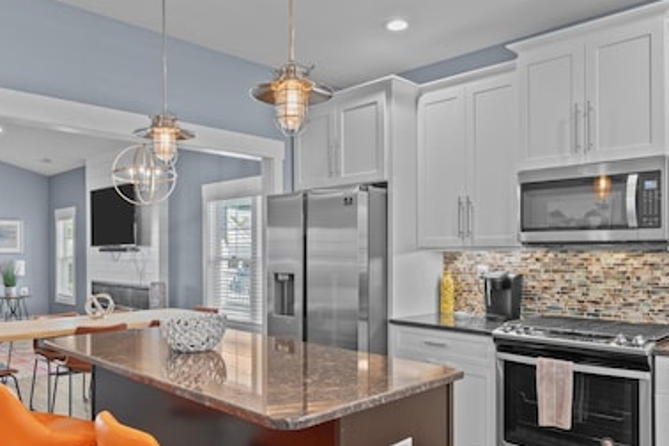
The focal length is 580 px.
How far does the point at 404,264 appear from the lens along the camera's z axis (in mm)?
4133

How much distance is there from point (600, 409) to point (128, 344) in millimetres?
2385

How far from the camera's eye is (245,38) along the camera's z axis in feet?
13.2

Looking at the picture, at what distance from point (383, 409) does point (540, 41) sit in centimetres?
257

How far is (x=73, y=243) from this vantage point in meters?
10.1

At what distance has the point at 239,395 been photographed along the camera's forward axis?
1.77 meters

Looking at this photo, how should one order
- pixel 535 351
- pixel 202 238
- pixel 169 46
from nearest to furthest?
1. pixel 535 351
2. pixel 169 46
3. pixel 202 238

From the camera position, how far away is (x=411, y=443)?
2.05 metres

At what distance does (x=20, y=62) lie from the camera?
329 centimetres

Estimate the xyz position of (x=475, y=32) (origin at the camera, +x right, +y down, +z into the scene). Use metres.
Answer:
(0.93, -1.26, 3.99)

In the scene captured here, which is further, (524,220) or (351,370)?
(524,220)

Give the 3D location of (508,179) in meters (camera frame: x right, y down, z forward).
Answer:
(1.10, -0.27, 3.75)

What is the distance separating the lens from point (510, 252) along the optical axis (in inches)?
158

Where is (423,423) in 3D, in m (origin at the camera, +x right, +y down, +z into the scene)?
(0.33, 0.74, 2.11)

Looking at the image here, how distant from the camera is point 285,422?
59.9 inches

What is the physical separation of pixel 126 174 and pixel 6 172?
794 cm

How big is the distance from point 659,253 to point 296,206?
2.37 meters

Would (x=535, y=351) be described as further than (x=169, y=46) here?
No

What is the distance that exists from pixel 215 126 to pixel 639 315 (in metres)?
3.04

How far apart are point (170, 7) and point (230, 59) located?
0.86 meters

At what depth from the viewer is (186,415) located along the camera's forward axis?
7.99ft

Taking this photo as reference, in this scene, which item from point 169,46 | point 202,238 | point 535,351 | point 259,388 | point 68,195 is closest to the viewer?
point 259,388

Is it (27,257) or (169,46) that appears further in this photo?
(27,257)
